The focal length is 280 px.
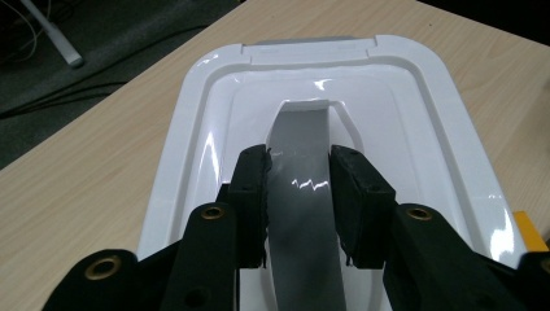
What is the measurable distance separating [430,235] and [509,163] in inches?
11.30

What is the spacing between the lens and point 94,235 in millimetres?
281

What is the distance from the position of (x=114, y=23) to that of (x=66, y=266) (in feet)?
5.597

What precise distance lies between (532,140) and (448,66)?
123 millimetres

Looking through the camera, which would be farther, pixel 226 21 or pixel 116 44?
pixel 116 44

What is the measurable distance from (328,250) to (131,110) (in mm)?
345

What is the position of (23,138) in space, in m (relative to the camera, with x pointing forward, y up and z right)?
(1.200, 0.076, -1.079)

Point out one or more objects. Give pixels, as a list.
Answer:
- white lid (417, 117)

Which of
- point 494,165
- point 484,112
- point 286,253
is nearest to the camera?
point 286,253

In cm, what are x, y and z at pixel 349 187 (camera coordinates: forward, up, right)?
(9.1, -1.0, 2.4)

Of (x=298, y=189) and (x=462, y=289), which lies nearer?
(x=462, y=289)

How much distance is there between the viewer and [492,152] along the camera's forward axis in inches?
11.22

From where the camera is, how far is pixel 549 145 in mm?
283

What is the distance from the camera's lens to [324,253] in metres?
0.102

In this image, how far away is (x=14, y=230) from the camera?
293 millimetres

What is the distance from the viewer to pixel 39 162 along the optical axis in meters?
0.335

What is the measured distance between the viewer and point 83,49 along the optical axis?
1476 millimetres

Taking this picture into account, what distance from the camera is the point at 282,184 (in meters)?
0.117
